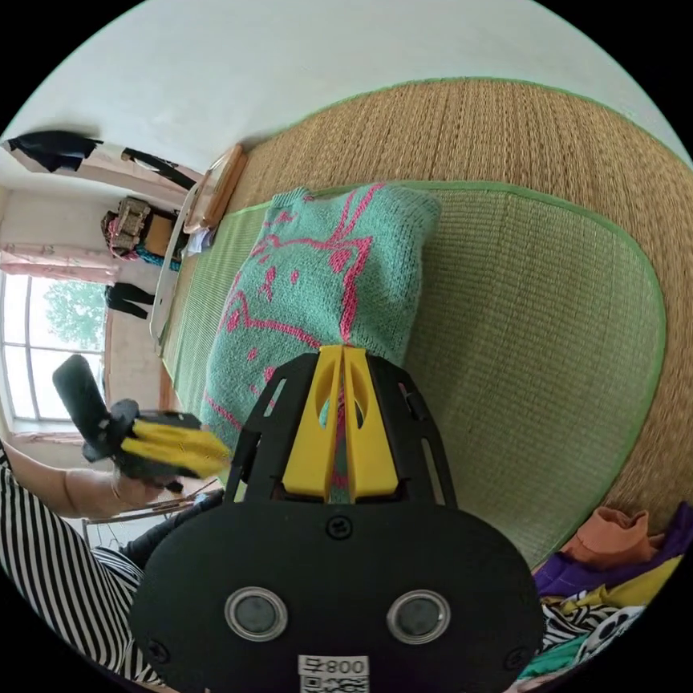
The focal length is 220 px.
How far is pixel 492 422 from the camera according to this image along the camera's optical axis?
0.178m

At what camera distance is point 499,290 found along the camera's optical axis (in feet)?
0.601

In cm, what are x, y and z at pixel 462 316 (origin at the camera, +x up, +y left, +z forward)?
(3.0, -11.4, 20.5)

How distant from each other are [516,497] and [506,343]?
0.498 ft

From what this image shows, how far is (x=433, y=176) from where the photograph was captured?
0.752 ft

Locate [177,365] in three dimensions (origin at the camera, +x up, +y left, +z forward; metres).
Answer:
(-0.070, 0.687, 0.760)

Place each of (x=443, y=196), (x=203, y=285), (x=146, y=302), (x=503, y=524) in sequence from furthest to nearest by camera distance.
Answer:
(x=146, y=302), (x=203, y=285), (x=443, y=196), (x=503, y=524)

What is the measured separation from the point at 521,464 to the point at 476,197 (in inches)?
10.95

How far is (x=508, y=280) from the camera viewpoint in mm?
178

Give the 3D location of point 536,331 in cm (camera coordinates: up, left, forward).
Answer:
(1.5, -17.3, 16.1)

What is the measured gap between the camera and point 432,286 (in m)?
0.226

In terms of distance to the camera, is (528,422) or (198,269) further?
(198,269)

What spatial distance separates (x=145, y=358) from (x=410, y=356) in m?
3.793

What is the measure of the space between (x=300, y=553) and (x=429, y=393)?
0.672ft

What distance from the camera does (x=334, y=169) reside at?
0.333 metres

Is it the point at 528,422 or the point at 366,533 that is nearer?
the point at 366,533

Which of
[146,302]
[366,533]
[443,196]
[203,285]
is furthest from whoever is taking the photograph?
[146,302]

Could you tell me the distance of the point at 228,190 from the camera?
59.4cm

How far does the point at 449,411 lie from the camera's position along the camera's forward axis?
0.668 ft

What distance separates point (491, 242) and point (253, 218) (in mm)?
529

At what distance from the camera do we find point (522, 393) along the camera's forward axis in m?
0.164

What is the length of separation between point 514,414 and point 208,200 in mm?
1008
